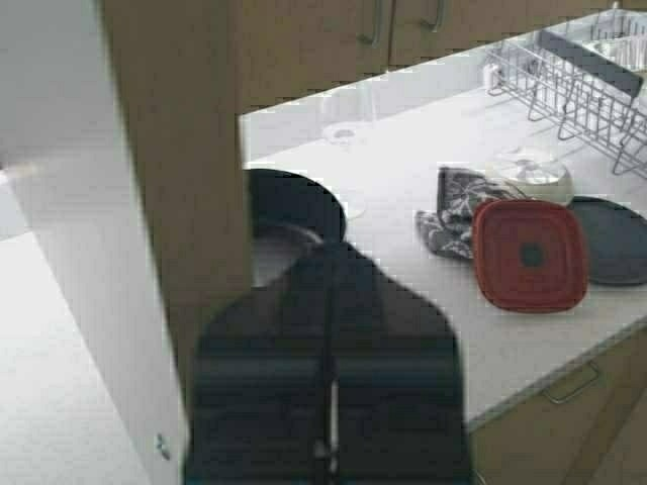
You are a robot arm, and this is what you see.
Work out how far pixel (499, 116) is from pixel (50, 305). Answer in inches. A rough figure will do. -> 36 inches
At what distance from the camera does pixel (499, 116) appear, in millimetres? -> It's about 1317 millimetres away.
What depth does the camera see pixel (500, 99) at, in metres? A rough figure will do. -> The camera is 1.37 metres from pixel (500, 99).
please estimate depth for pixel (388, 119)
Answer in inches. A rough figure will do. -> Depth: 51 inches.
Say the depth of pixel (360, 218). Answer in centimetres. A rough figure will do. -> 106 centimetres, roughly.
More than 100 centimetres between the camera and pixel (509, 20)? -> No
